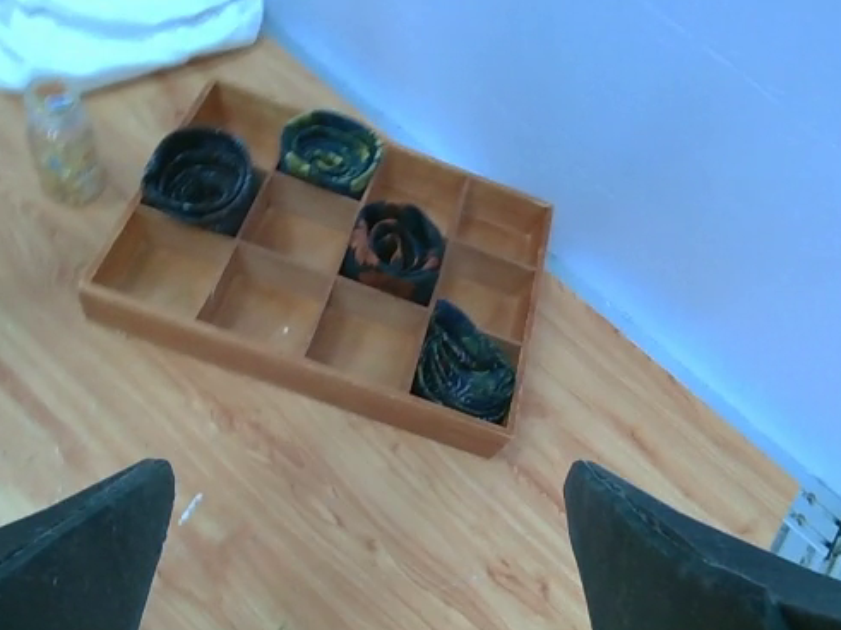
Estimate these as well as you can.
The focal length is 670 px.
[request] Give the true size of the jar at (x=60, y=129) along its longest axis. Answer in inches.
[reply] 4.0 in
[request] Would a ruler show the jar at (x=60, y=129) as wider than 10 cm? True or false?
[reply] False
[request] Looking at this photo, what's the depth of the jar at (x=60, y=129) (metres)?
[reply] 0.511 m
